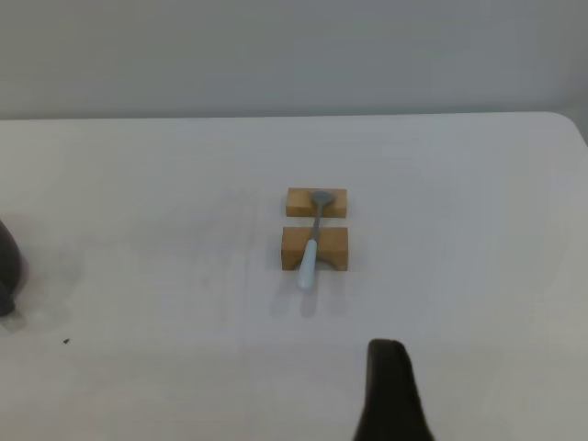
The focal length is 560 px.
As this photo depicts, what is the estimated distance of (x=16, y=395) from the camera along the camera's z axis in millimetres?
432

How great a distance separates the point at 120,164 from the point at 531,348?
464 mm

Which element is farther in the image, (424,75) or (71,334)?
(424,75)

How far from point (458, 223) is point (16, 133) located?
1.759 ft

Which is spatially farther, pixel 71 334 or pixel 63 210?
pixel 63 210

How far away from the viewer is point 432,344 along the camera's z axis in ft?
1.49

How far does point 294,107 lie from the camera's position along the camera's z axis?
0.72 metres

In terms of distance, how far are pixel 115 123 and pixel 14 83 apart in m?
0.13

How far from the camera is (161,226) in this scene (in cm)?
56.7

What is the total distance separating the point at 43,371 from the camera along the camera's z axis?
44.7 cm

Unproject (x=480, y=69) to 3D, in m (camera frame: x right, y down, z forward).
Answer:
(0.232, -0.191, 0.684)

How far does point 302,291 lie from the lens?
1.635ft

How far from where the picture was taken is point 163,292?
19.76 inches

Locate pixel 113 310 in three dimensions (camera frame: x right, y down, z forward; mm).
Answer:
(-154, 73, 490)

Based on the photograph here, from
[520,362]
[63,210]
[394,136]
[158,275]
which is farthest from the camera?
[394,136]

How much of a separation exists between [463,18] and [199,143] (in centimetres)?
33.5

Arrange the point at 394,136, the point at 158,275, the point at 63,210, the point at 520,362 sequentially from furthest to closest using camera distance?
the point at 394,136
the point at 63,210
the point at 158,275
the point at 520,362

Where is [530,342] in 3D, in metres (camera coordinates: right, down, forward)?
(0.194, 0.094, 0.454)

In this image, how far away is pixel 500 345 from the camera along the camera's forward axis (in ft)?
1.49

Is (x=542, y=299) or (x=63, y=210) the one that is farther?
(x=63, y=210)

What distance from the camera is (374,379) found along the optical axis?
10.4cm

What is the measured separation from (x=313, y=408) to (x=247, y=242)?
18.6cm

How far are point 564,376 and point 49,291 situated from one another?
1.434 feet
